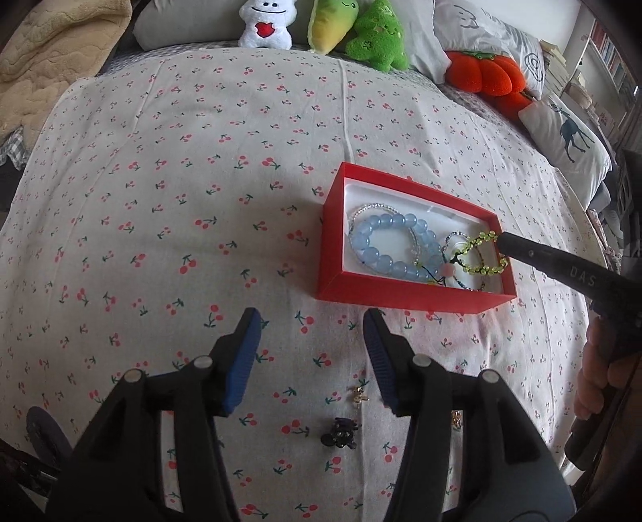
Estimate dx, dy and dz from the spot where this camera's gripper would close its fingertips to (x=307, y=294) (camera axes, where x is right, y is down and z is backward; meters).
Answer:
(-0.002, -0.004, -0.053)

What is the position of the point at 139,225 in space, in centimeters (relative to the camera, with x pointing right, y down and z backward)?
(-15.1, -2.4, -18.0)

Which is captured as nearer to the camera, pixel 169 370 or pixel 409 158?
pixel 169 370

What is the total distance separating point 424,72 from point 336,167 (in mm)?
634

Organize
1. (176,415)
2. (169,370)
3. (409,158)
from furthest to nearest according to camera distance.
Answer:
(409,158), (169,370), (176,415)

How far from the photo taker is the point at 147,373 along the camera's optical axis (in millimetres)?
129

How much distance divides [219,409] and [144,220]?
0.617 ft

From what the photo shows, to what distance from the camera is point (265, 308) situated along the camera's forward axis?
0.557ft

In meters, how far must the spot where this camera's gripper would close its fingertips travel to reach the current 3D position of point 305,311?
0.048

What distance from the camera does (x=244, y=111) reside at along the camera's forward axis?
26.9 cm

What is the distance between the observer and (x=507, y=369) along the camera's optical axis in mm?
178

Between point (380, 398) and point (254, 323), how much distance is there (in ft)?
0.397

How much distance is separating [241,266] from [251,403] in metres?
0.100

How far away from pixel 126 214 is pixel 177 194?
55 mm

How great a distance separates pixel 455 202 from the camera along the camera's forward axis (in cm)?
20.0

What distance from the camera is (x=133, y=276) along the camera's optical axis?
158 mm

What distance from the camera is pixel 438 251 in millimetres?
182

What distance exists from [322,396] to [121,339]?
153mm

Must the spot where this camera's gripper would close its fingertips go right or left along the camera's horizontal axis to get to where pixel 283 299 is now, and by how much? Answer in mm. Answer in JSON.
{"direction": "left", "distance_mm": 19}

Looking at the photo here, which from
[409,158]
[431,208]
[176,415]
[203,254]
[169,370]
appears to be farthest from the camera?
[409,158]

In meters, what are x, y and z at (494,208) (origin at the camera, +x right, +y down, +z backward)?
(0.278, -0.067, -0.293)

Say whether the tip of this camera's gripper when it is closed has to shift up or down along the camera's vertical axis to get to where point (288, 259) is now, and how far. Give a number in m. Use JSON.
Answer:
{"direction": "up", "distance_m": 0.029}

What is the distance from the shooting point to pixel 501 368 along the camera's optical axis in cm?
17.8

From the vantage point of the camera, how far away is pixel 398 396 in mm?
64

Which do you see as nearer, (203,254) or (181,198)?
(203,254)

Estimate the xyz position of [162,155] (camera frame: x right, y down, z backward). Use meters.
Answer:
(-0.161, -0.106, -0.220)

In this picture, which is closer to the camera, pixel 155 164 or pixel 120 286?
pixel 120 286
